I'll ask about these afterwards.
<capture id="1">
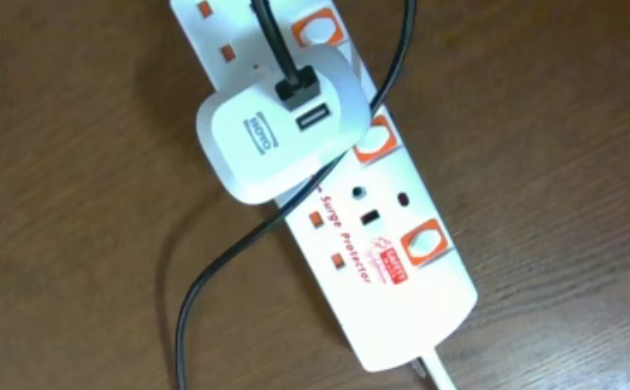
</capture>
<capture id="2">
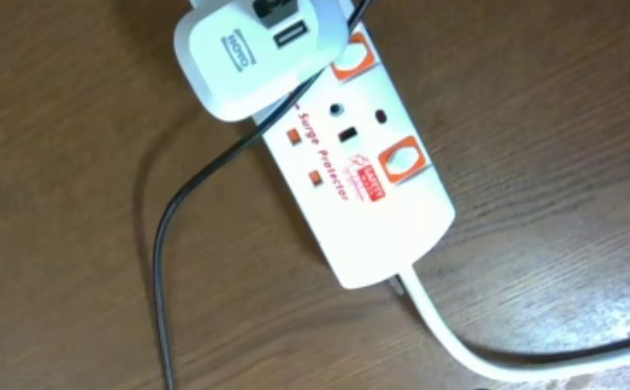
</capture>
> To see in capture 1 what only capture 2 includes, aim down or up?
down
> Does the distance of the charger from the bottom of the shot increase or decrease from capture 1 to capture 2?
increase
